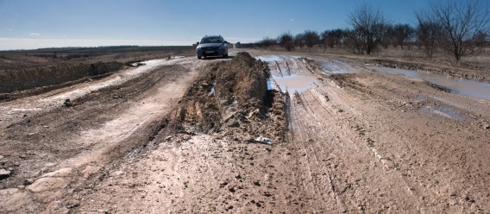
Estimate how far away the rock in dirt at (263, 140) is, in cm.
523.6
